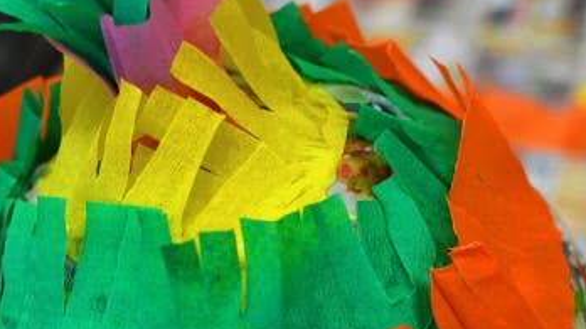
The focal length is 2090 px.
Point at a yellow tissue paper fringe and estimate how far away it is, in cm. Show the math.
Position in the image: (202, 140)
Opposite edges: (44, 177), (337, 103)
Size in pixels = sqrt((337 - 44)**2 + (177 - 103)**2) = 302 px
Real size ~ 7.6 cm
Depth = focal length * real size / size in pixels = 2090 * 7.6 / 302 = 52.6 cm
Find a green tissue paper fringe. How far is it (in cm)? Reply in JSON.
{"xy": [206, 282], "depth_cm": 50.9}
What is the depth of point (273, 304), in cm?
50.4
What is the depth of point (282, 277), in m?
0.506
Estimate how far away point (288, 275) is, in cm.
50.9
